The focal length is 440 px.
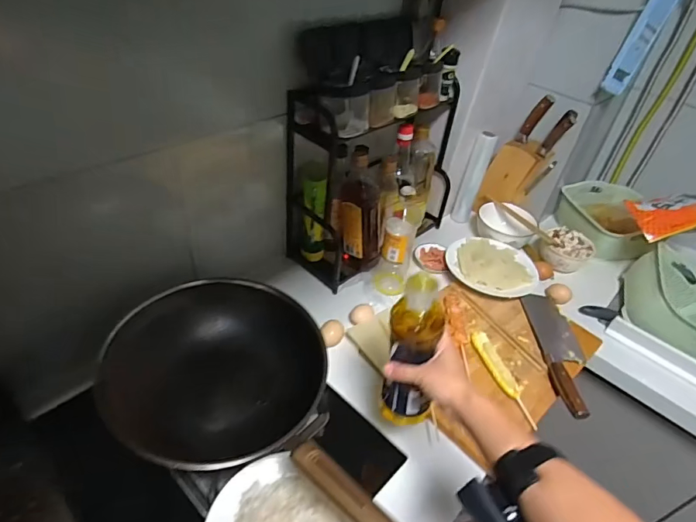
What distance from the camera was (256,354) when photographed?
698 millimetres

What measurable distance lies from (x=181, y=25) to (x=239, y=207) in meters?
0.378

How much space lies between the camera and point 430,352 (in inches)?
21.52

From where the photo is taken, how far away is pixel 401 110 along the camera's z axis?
0.852 meters

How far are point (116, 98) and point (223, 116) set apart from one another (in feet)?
0.684

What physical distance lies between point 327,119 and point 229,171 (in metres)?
0.327

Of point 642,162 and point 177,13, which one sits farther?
point 642,162

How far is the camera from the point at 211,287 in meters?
0.707

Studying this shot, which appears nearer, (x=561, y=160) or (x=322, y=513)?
(x=322, y=513)

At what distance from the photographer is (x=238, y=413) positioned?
63.9 cm

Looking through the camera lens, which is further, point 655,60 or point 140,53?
point 655,60

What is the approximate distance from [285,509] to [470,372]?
405 millimetres

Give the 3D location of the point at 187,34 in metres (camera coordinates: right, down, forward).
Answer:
(-0.321, -0.455, 0.882)

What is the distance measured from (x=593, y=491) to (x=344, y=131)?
0.609m

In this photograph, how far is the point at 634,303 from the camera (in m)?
0.966

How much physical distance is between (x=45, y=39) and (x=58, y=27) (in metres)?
0.031

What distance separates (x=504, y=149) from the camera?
3.566ft

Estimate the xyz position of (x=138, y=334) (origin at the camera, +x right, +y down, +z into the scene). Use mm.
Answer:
(-300, 105, 629)

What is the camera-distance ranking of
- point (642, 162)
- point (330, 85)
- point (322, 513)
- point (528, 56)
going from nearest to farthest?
point (322, 513) < point (330, 85) < point (528, 56) < point (642, 162)

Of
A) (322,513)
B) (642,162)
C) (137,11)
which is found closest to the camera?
(322,513)

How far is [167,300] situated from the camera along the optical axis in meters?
0.673

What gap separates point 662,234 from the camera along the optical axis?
36.75 inches

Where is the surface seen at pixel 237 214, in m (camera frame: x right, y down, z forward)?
(-0.253, -0.108, 1.008)
